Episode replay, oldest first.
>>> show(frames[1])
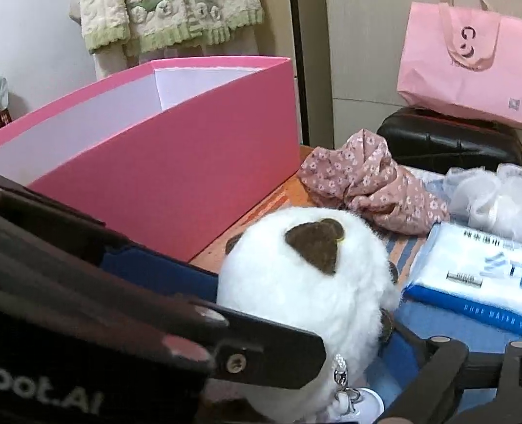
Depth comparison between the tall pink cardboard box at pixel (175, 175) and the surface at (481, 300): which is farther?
Between the tall pink cardboard box at pixel (175, 175) and the surface at (481, 300), the one lying at greater depth is the tall pink cardboard box at pixel (175, 175).
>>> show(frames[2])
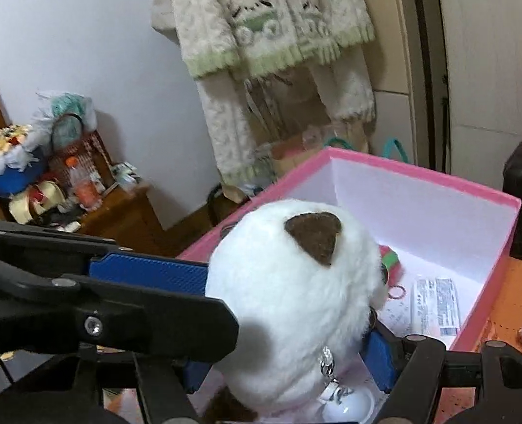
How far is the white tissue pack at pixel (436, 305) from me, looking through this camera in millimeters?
The estimated depth of the white tissue pack at pixel (436, 305) from the camera is 282 millimetres.
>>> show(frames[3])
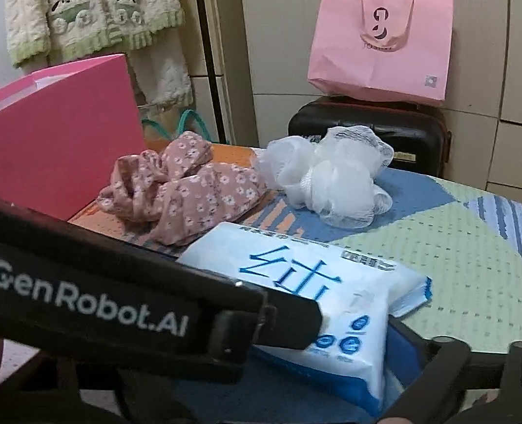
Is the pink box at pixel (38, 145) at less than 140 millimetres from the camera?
Nope.
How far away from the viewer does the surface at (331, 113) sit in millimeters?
The range from the camera to the surface at (331, 113) is 797 millimetres.
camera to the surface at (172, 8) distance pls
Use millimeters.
Relative to the camera, the surface at (172, 8) sits at a depth of 998 millimetres.
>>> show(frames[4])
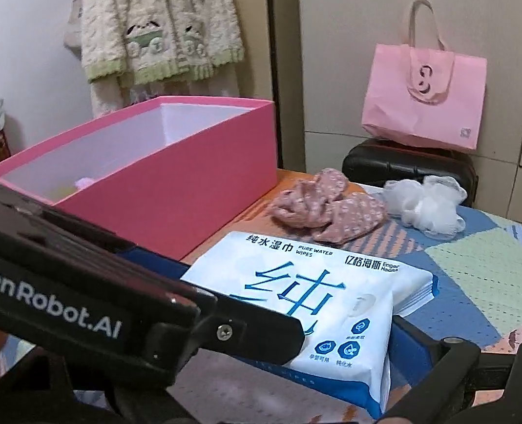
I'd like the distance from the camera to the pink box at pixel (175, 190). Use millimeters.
The pink box at pixel (175, 190) has a depth from the camera of 317 millimetres.
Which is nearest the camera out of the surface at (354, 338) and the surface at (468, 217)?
Of the two, the surface at (354, 338) and the surface at (468, 217), the one nearest the camera is the surface at (354, 338).
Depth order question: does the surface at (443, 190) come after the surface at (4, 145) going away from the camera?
Nope.
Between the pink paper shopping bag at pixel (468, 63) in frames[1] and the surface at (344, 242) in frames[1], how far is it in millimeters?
The estimated distance from the pink paper shopping bag at pixel (468, 63) in frames[1] to the surface at (344, 242) in frames[1] is 796 millimetres.
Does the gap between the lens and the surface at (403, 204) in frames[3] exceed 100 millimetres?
Yep.
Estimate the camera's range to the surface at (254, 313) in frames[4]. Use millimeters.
The surface at (254, 313) in frames[4] is at a depth of 105 millimetres.
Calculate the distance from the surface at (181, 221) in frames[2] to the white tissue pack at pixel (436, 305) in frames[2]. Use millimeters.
Going straight from the surface at (181, 221) in frames[2] to the white tissue pack at pixel (436, 305) in frames[2] covers 1474 millimetres.
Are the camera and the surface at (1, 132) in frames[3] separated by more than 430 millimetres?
Nope.
